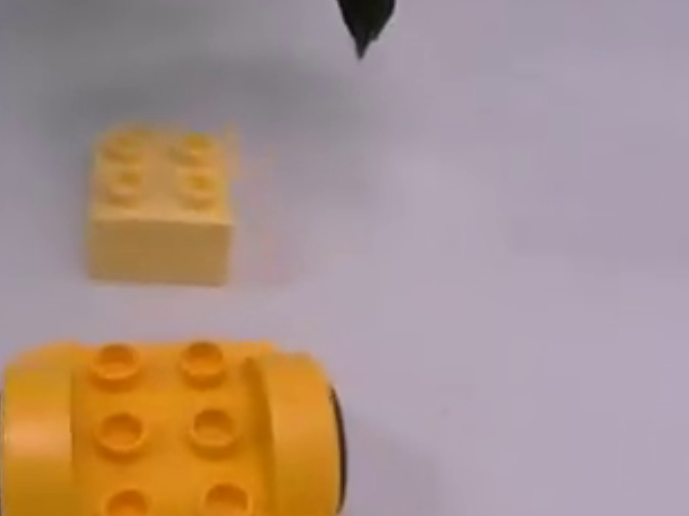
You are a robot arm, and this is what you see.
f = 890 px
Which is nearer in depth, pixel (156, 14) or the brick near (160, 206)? the brick near (160, 206)
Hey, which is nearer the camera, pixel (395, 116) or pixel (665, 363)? pixel (665, 363)
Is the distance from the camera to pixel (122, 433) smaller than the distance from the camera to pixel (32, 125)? yes
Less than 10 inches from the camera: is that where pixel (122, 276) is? yes
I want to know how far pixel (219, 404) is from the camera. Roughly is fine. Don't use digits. six inches
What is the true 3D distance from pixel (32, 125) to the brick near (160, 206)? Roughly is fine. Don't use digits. three inches
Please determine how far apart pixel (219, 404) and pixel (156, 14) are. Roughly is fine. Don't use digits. seven inches
